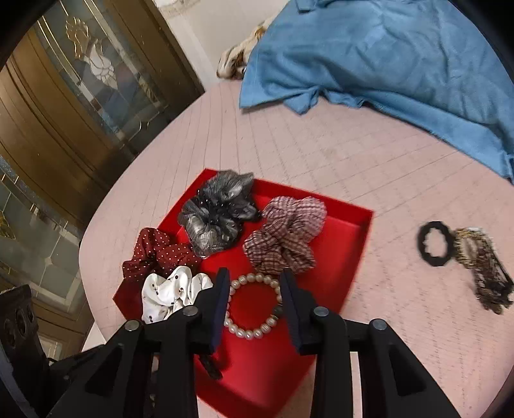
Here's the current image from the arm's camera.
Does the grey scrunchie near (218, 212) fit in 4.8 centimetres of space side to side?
no
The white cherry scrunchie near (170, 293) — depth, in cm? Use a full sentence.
The estimated depth of the white cherry scrunchie near (170, 293) from the camera is 16.8 centimetres.
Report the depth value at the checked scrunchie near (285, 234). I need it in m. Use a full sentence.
The checked scrunchie near (285, 234) is at a depth of 0.190 metres.
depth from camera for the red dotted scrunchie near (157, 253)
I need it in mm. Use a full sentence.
Seen from the camera, the red dotted scrunchie near (157, 253) lies at a depth of 211 millimetres.
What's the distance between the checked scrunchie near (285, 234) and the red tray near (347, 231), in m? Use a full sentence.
Going straight from the checked scrunchie near (285, 234) to the red tray near (347, 231) covers 0.072 metres.
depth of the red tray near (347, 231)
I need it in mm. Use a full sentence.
The distance between the lens and the red tray near (347, 231) is 198 millimetres.
